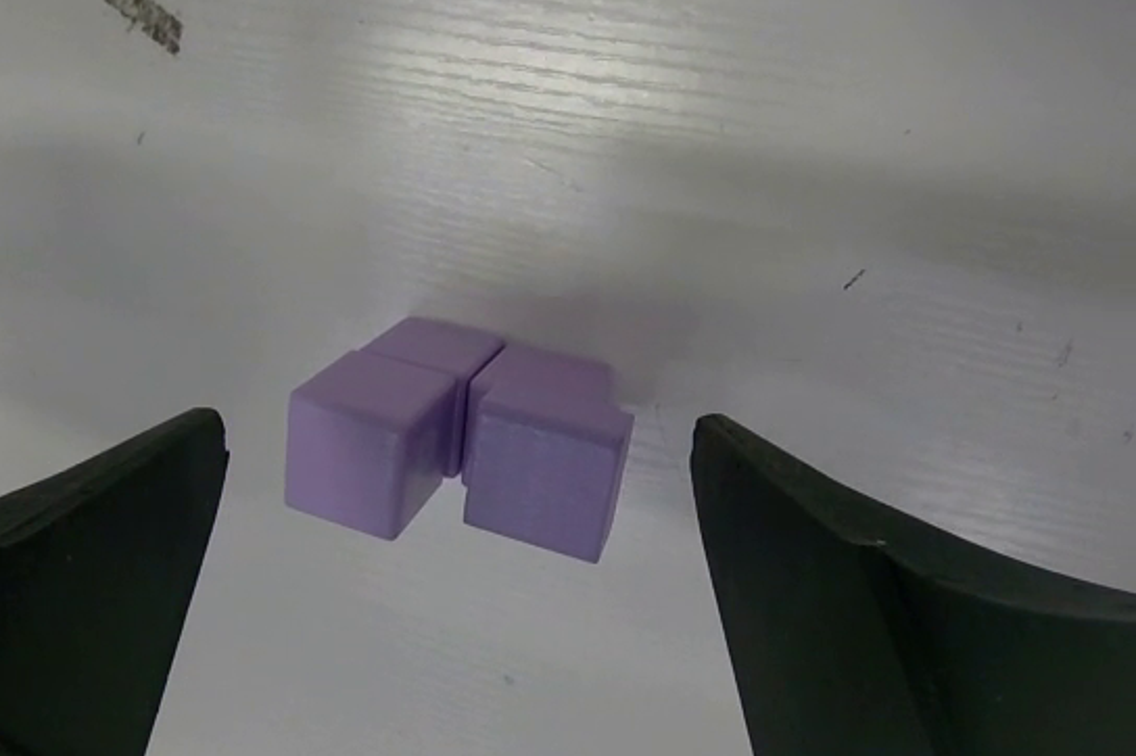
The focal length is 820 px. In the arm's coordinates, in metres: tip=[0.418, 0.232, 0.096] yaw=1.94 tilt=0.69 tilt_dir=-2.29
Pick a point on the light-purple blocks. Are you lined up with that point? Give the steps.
Light-purple blocks: pixel (447, 424)
Where the gripper would land, going straight down: (505, 382)
Gap right in the image: about -0.019 m
Gap up in the image: about -0.016 m
Image right, in the arm's axes = (cos(yaw), sin(yaw)) = (cos(1.94), sin(1.94)) = (-0.361, 0.933)
Image up, in the arm's axes = (-sin(yaw), cos(yaw)) = (-0.933, -0.361)
Move = gap right * image right + gap up * image up = -0.019 * (-0.361, 0.933) + (-0.016) * (-0.933, -0.361) = (0.022, -0.012) m
Target = tip + move = (0.418, 0.232) + (0.022, -0.012) = (0.440, 0.220) m
Distance to move = sqrt(0.022^2 + (-0.012)^2) = 0.025 m
Lined up (within 0.02 m)? 0.025 >= 0.02, so no
